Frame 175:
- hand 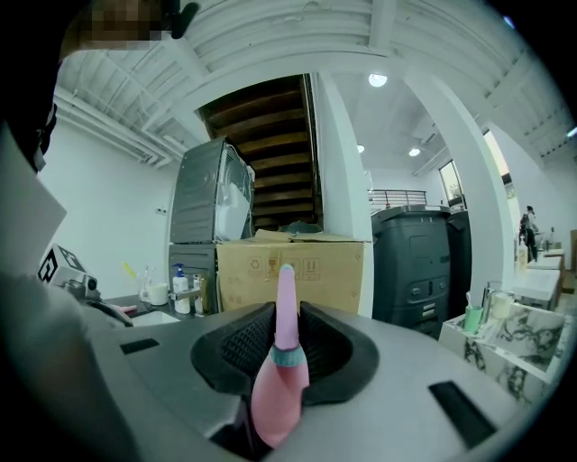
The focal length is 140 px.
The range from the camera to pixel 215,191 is 83.6 centimeters.
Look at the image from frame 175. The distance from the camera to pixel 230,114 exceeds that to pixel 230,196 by 27.1 centimeters.
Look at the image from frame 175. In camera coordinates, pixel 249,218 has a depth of 118.9 centimeters.
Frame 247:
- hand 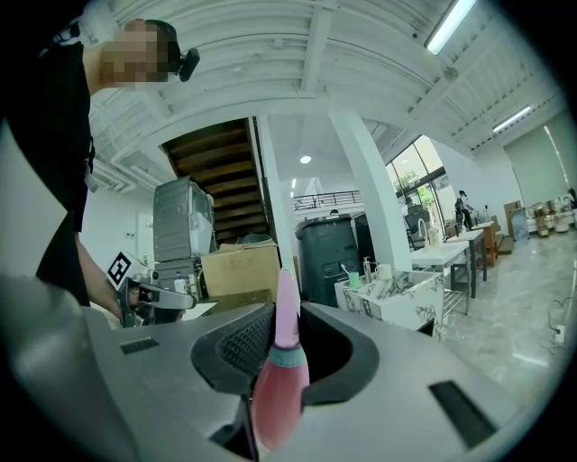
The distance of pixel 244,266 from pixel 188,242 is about 69.0 centimeters.
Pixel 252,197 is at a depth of 228.8 centimeters.
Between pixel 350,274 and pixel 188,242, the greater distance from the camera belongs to pixel 188,242.
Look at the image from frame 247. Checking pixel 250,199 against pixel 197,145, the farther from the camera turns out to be pixel 250,199.
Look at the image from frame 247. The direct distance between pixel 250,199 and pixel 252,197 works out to 4.5 centimeters.
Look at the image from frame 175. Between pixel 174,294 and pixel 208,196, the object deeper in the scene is pixel 208,196.
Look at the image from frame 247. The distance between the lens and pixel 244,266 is 82.9 centimeters.
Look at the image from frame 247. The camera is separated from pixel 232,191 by 216.6 centimeters.
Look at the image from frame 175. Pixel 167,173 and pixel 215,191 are 213.2 centimeters apart.
